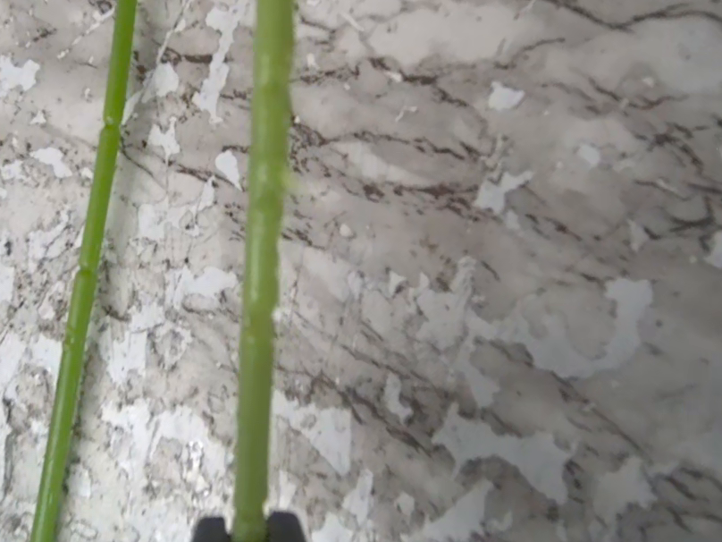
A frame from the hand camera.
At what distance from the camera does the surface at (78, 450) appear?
roughly 15.3cm

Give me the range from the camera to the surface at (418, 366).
roughly 14.4cm

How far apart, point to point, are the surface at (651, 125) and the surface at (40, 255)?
roughly 15.1cm

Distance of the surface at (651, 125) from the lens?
roughly 13.8cm

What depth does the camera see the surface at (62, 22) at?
roughly 15.3cm

